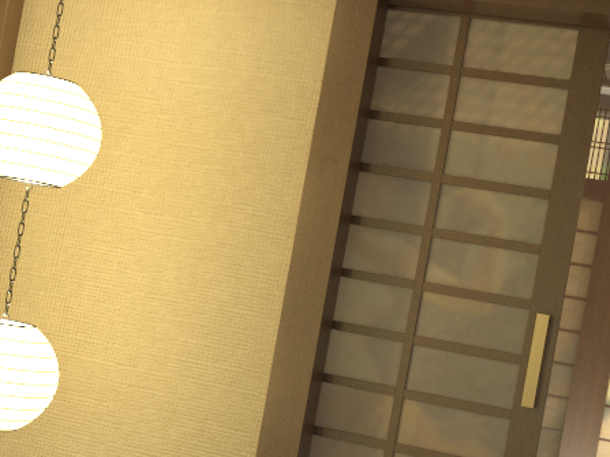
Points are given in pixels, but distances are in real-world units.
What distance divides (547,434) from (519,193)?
17.6ft

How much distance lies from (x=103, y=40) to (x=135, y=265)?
80 centimetres

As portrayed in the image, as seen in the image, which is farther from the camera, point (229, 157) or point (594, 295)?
point (594, 295)

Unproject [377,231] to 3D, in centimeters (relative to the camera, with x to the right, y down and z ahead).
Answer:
(24, 1, 405)

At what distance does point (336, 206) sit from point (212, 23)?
0.79 meters

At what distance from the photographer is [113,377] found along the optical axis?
13.6 feet

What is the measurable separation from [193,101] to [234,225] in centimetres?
45

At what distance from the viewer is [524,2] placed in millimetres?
3781

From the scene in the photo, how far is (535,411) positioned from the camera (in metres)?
3.84

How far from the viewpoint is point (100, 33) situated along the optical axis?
427 centimetres

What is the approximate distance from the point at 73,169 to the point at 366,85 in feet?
3.39

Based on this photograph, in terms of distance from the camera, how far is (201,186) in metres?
4.11

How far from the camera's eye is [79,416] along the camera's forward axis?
4.16m

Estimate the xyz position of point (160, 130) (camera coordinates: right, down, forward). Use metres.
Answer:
(-0.49, -0.33, 4.17)

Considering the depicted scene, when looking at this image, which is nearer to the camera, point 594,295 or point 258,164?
point 258,164

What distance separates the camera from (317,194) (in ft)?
12.9

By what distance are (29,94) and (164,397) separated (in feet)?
3.94

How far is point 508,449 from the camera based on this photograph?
3.86 m

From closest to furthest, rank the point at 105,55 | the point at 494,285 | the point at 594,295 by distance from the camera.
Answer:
the point at 494,285 < the point at 105,55 < the point at 594,295

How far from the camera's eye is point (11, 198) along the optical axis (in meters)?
4.31

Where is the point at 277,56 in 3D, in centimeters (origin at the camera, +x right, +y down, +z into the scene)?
(-9, -57, 407)

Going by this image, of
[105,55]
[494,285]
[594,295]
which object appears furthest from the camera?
[594,295]
